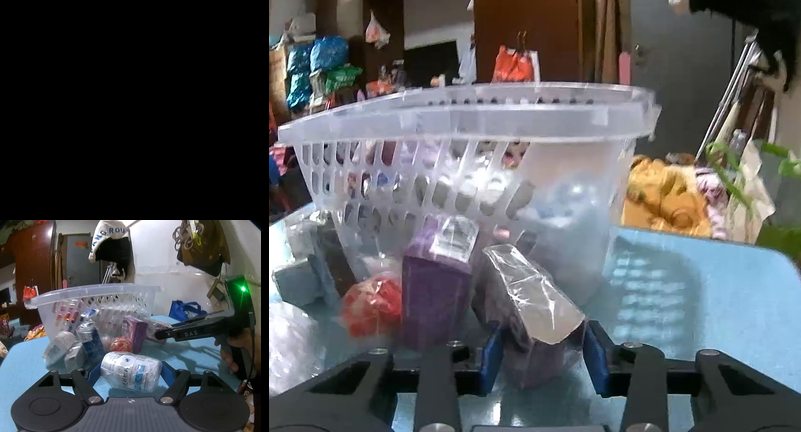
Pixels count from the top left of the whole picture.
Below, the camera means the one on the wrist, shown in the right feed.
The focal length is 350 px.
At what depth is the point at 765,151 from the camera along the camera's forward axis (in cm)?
70.7

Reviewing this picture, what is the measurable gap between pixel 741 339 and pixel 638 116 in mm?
144

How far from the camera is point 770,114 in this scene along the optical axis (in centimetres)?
122.0

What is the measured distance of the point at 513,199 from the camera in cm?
18.0

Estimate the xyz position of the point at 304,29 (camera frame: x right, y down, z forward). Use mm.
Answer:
(-2342, -1959, 2655)

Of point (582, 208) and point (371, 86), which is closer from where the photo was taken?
point (582, 208)

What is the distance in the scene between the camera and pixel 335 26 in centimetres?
270.4

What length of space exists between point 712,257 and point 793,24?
3.689 feet

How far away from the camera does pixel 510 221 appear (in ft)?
0.61

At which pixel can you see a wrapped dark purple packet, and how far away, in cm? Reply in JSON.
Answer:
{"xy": [534, 307], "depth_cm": 12.7}

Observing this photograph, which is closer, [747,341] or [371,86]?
[747,341]

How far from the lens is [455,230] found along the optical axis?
18.3 cm

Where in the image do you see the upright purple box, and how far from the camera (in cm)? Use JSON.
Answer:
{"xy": [433, 290], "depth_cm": 16.7}

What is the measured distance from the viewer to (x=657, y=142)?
2532 millimetres

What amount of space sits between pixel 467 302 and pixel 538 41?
243.3 cm

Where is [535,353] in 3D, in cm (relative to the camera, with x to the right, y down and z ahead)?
(0.0, 4.8, 11.8)

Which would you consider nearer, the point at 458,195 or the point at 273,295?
the point at 458,195

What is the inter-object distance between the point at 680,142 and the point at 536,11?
4.647 feet

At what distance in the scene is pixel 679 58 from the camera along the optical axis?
224.9cm
